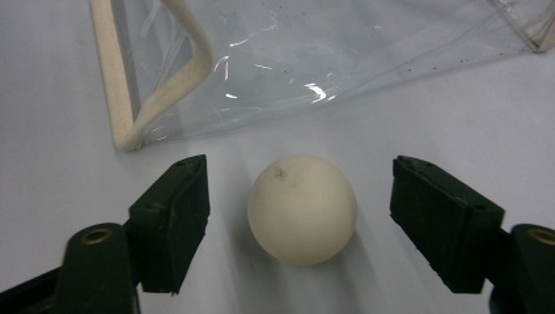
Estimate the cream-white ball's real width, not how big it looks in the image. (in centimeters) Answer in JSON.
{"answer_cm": 3.7}
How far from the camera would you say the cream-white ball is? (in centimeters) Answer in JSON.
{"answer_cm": 8.8}
